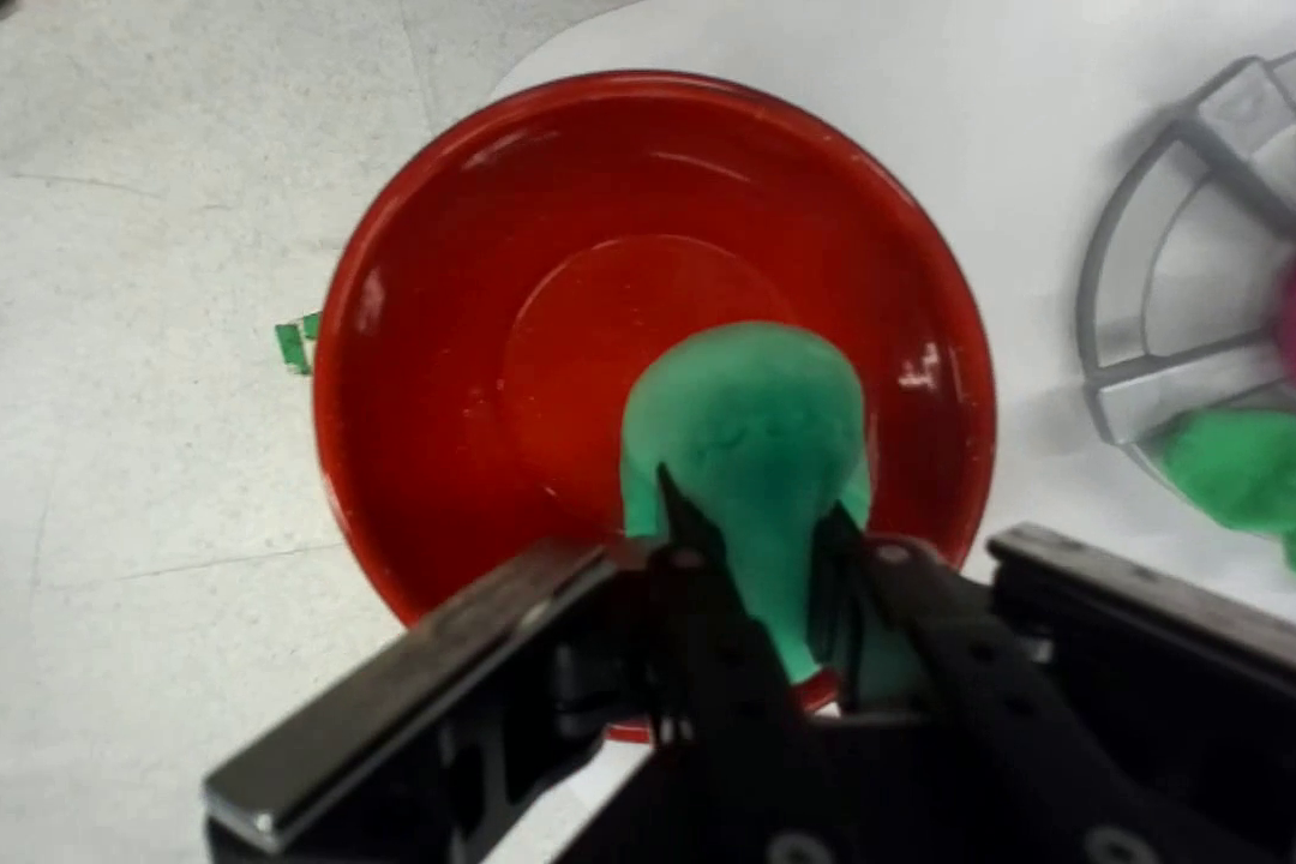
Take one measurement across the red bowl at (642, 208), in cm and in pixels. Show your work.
Physical size ≈ 15.1 cm
Opposite edges: (315, 369), (970, 297)
Apparent size = √((970 - 315)² + (369 - 297)²) = 659 px
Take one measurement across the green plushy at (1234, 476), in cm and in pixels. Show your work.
Physical size ≈ 2.8 cm
Opposite edges: (1219, 523), (1257, 411)
Apparent size = √((1257 - 1219)² + (523 - 411)²) = 118 px
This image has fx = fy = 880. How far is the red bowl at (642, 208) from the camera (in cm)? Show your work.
Depth = focal length · physical size / apparent size = 880 · 15.1 / 659 = 20.2 cm
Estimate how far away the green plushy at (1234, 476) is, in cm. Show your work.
Depth = focal length · physical size / apparent size = 880 · 2.8 / 118 = 20.9 cm
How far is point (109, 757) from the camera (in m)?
0.972
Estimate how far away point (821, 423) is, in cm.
15.5
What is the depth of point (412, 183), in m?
0.200
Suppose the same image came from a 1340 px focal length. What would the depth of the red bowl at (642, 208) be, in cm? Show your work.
Depth = focal length · physical size / apparent size = 1340 · 15.1 / 659 = 30.7 cm
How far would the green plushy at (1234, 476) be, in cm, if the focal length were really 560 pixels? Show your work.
Depth = focal length · physical size / apparent size = 560 · 2.8 / 118 = 13.3 cm
